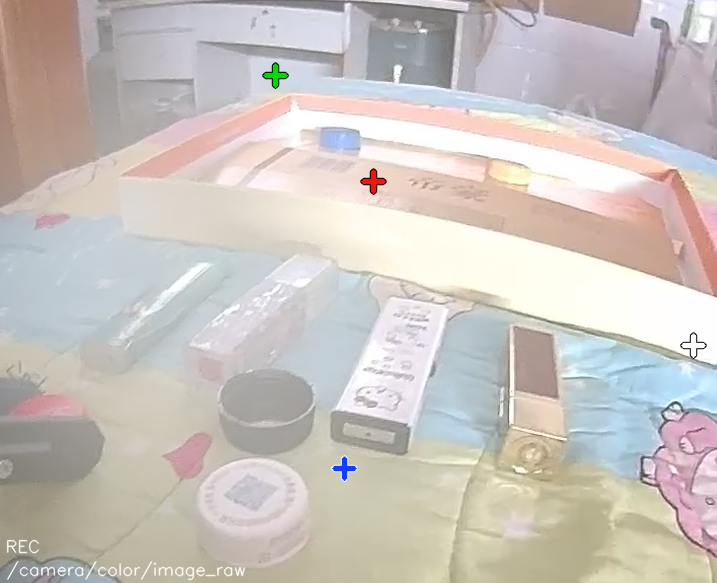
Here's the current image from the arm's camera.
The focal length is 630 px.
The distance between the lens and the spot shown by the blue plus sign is seven inches.
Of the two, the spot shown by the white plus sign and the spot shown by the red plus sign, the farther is the spot shown by the red plus sign.
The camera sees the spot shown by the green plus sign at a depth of eighty-five inches.
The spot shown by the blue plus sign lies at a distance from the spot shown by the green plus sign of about eighty-six inches.
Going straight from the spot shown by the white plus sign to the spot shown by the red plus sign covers eight inches.
